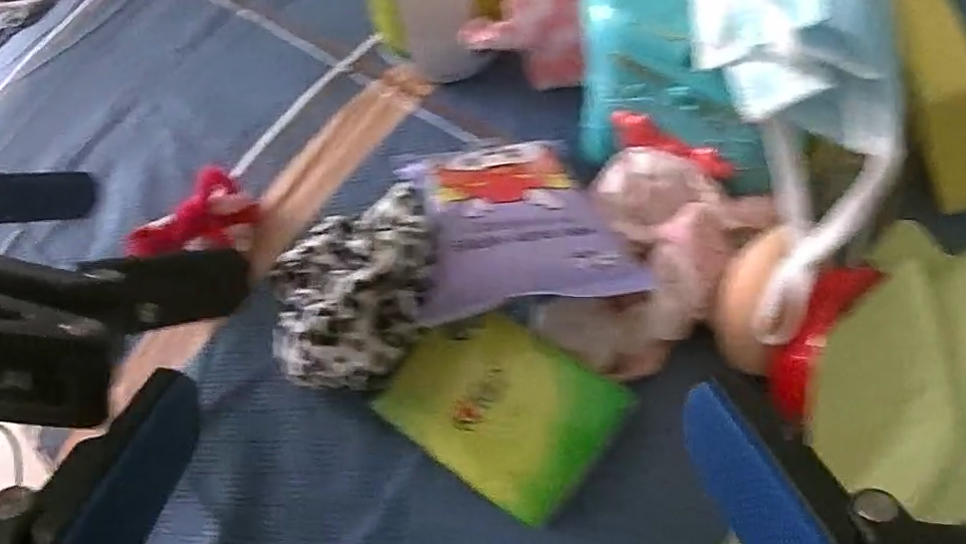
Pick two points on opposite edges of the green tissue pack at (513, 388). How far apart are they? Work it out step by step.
Physical size ≈ 4.6 cm
Endpoints: (453, 475), (548, 340)
Size in the image = √((548 - 453)² + (475 - 340)²) = 165 px
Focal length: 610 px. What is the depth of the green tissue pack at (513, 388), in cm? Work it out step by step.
Depth = focal length · physical size / size in the image = 610 · 4.6 / 165 = 17.0 cm
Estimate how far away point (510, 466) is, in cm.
15.3
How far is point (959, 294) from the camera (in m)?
0.157
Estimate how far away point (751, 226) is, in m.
0.169
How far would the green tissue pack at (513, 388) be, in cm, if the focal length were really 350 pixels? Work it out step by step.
Depth = focal length · physical size / size in the image = 350 · 4.6 / 165 = 9.8 cm
